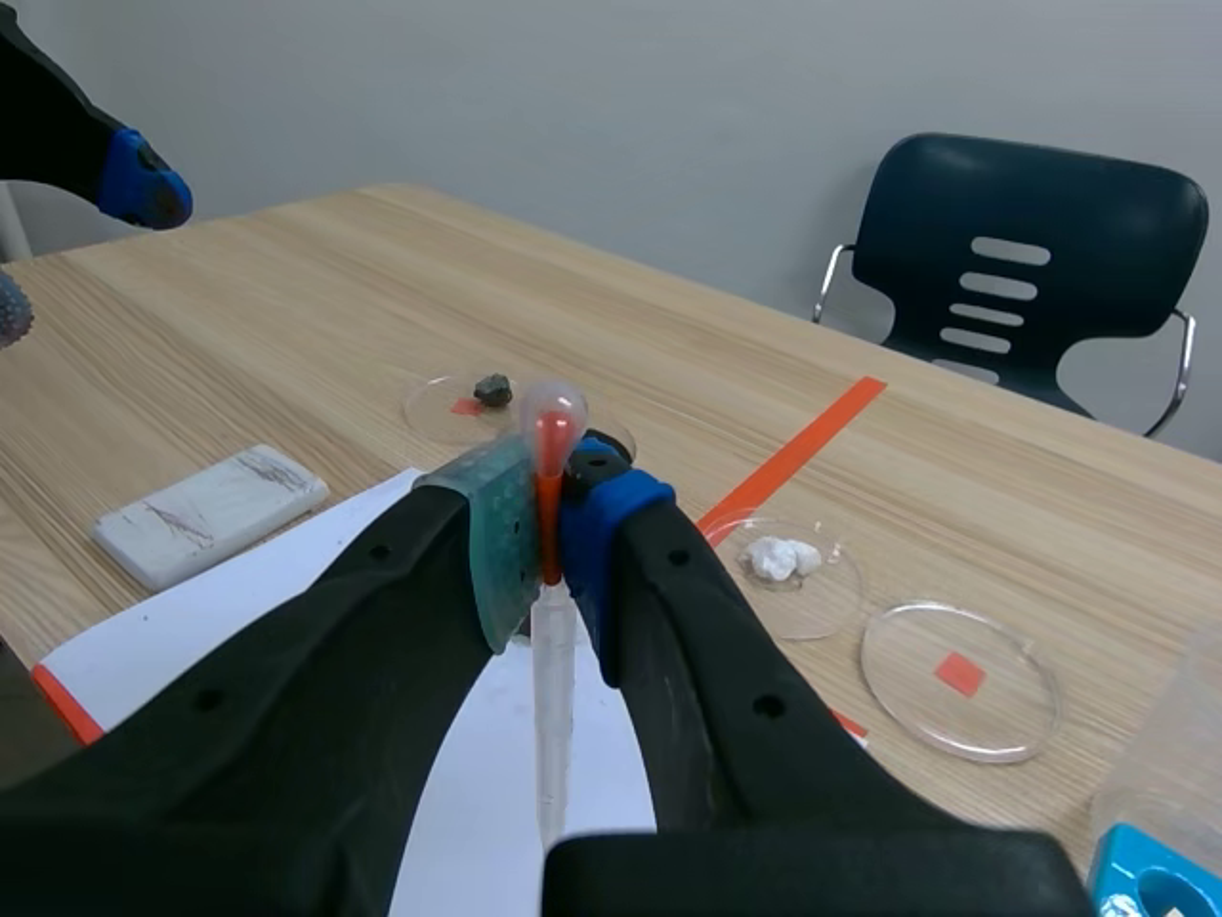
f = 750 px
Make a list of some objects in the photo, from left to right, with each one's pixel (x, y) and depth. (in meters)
- blue plastic object: [136, 186]; 0.249 m
- clear petri dish: [443, 409]; 0.513 m
- white paper sheet: [474, 845]; 0.273 m
- blue plastic object: [589, 528]; 0.105 m
- white rock: [772, 558]; 0.395 m
- clear petri dish: [820, 604]; 0.388 m
- clear petri dish: [970, 686]; 0.350 m
- black chair: [997, 258]; 1.130 m
- clear plastic cup: [1167, 784]; 0.269 m

